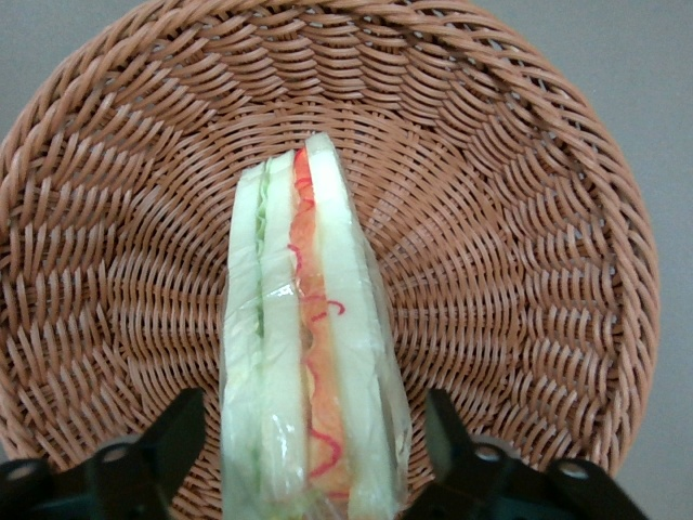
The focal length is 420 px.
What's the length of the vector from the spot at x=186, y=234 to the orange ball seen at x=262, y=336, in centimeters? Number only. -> no orange ball in this image
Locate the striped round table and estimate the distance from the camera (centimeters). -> striped round table not found
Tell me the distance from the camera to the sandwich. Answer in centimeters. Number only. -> 12.9
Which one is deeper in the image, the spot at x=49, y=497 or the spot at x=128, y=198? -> spot at x=128, y=198
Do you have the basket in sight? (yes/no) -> yes
